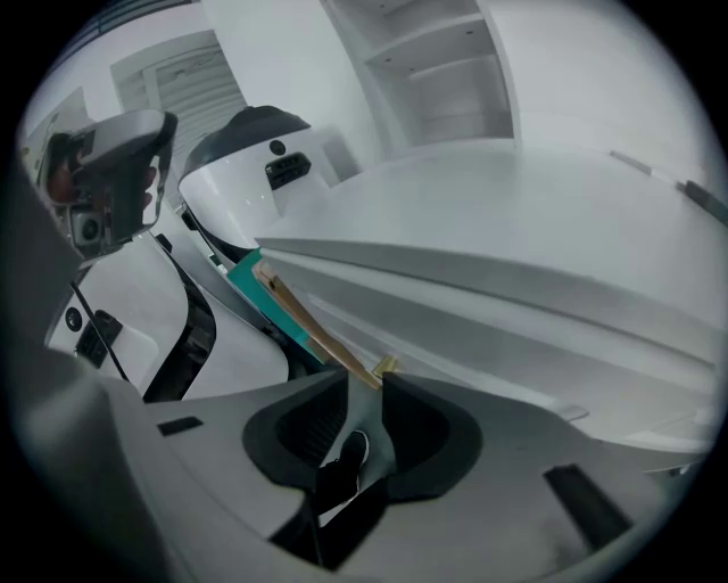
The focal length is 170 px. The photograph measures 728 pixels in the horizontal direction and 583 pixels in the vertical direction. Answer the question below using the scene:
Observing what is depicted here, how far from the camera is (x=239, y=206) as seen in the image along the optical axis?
0.396 metres

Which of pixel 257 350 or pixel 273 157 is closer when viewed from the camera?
pixel 273 157

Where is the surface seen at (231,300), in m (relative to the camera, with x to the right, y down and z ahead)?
(-0.942, 0.091, 1.026)

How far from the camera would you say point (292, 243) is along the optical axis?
15.7 centimetres

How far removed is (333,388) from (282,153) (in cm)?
63.3

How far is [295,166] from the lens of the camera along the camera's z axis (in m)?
0.471

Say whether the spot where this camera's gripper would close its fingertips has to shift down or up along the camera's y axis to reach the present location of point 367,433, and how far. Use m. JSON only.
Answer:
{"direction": "down", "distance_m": 0.529}

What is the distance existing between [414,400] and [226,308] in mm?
727

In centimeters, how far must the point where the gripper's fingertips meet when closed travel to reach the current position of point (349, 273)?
6.8

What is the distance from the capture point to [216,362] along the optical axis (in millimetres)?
382

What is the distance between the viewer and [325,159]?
0.570 meters

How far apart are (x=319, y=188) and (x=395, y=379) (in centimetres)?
64.5

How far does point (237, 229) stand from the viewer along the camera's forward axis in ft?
1.394

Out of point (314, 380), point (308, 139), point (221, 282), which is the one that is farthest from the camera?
point (221, 282)

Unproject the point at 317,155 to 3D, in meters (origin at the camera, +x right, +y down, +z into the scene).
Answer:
(-0.174, -0.488, 0.530)

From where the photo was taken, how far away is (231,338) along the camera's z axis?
456mm

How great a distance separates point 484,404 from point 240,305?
4.547 feet

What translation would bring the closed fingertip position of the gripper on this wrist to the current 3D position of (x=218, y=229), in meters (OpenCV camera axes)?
(-0.456, -0.236, 0.323)

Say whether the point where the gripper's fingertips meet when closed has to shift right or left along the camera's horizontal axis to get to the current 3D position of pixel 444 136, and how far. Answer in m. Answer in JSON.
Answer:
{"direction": "right", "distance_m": 0.253}

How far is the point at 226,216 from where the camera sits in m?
0.399

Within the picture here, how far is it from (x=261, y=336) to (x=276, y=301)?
0.424 m

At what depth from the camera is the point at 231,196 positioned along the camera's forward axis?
1.225 feet

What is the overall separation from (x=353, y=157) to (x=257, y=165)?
1.485 feet

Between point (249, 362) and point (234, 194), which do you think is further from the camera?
point (249, 362)

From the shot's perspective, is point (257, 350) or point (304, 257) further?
point (257, 350)

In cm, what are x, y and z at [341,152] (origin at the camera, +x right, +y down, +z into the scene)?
(-10.9, -63.3, 67.6)

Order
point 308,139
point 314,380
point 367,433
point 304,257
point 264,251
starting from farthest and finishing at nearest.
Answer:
point 367,433, point 308,139, point 264,251, point 304,257, point 314,380
